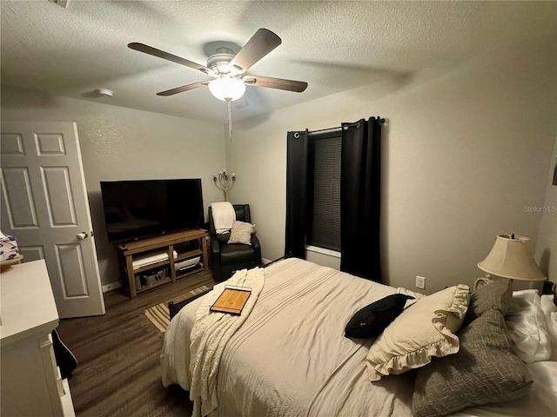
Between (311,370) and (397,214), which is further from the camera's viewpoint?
(397,214)

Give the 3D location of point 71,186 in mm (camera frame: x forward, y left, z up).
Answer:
(2242, 2046, 220)

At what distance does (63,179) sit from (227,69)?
1.96 metres

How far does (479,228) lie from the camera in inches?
77.3

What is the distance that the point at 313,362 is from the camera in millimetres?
1118

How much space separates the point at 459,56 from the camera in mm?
1842

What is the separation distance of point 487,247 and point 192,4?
9.14ft

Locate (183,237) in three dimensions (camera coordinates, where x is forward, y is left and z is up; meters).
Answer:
(3.25, 1.37, -0.42)

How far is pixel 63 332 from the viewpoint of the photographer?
2.22 metres

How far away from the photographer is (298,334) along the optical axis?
1.30 meters

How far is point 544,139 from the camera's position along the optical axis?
5.41 ft

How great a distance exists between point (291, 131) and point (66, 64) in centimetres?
225

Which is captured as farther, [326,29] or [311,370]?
[326,29]

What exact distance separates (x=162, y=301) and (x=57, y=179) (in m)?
1.68

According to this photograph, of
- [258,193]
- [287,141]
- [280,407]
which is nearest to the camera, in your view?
[280,407]

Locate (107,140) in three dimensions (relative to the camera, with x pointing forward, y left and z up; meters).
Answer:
(2.91, 2.20, 0.88)

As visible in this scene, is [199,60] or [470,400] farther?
[199,60]

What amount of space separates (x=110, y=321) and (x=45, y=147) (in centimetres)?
184

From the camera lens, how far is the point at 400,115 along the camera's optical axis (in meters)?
2.26

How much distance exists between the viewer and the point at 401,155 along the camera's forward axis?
230 centimetres

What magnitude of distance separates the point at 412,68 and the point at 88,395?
3.64 meters

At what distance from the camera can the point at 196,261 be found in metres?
3.41

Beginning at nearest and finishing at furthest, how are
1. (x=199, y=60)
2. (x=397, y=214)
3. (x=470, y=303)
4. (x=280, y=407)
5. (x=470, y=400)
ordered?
(x=470, y=400) → (x=280, y=407) → (x=470, y=303) → (x=199, y=60) → (x=397, y=214)
